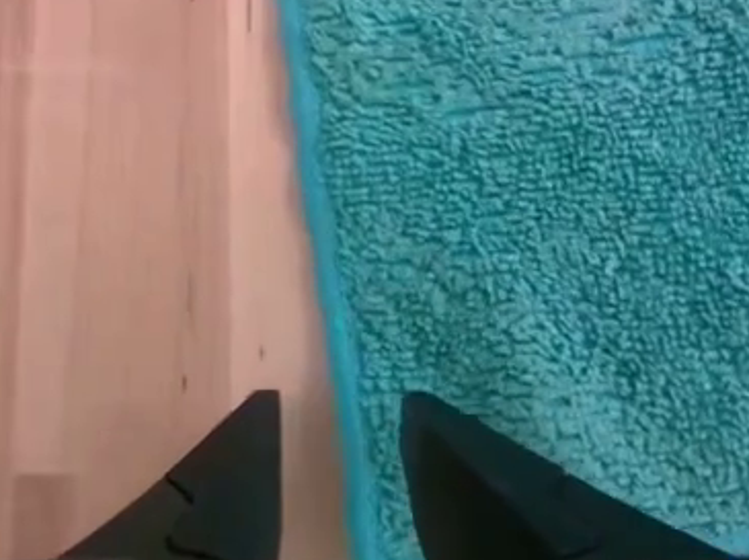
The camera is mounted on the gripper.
State the lateral offset of the teal-blue microfiber towel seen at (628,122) with respect to the gripper tips. Answer: 54 millimeters to the right
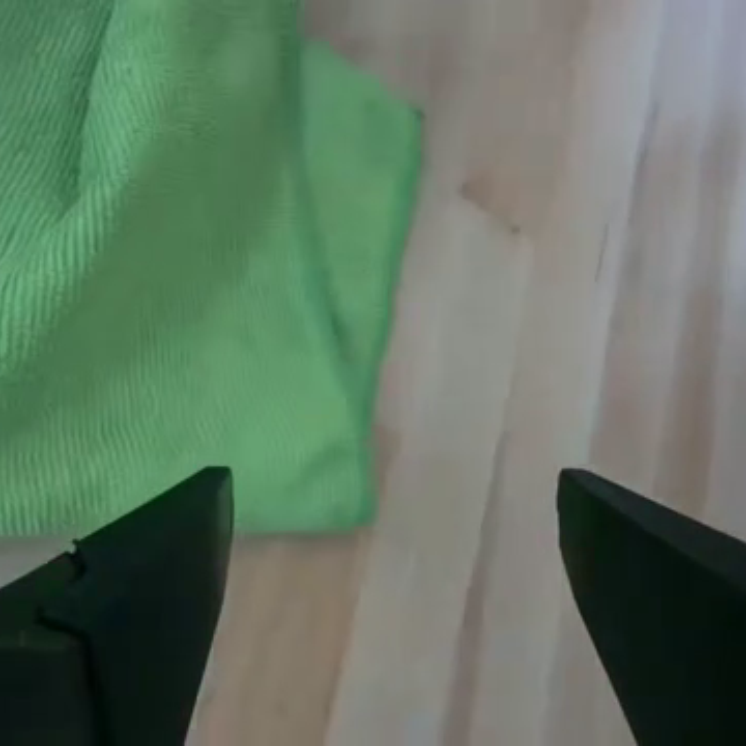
State the lateral offset of the green towel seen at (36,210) with respect to the gripper tips. Answer: 92 millimeters to the left
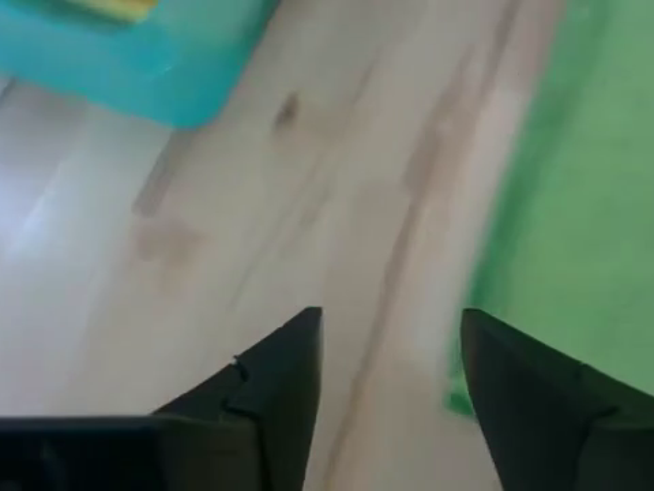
State the lateral offset of the green towel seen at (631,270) with respect to the gripper tips. Answer: 97 millimeters to the right
